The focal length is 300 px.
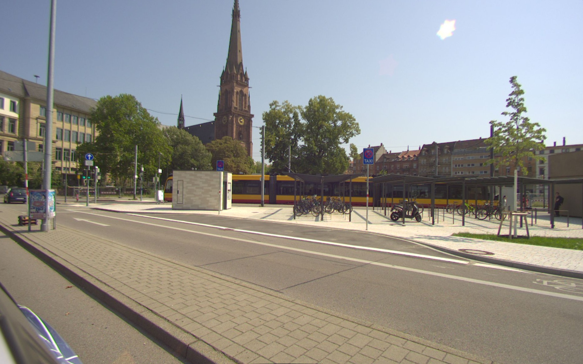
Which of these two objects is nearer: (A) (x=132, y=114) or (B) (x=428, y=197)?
(B) (x=428, y=197)

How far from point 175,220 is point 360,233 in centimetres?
906

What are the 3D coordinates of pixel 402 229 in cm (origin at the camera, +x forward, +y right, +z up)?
(1328, 504, -207)

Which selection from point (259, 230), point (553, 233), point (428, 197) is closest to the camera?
point (259, 230)

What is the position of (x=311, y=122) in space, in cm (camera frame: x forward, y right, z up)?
(6179, 495, 1161)

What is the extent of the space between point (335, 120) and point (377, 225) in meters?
48.9

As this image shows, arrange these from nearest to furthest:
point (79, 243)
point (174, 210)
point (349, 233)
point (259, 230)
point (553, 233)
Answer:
1. point (79, 243)
2. point (349, 233)
3. point (259, 230)
4. point (553, 233)
5. point (174, 210)

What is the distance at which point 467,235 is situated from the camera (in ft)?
38.2

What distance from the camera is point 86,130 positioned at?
7501cm

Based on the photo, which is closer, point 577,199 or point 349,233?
point 349,233

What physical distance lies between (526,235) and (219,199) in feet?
57.0

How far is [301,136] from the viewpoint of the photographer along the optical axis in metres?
62.7

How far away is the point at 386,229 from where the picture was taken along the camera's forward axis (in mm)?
12956

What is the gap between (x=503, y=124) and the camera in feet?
37.4

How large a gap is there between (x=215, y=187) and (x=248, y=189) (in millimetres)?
13938

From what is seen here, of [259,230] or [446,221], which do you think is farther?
[446,221]

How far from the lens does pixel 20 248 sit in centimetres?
722

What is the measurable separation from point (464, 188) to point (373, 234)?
786 centimetres

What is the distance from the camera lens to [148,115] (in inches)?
2555

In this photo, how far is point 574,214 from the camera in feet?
70.4

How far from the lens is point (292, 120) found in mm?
67610

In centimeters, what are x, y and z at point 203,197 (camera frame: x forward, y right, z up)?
(2190, -600, -114)

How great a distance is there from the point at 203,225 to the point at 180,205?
9659 mm
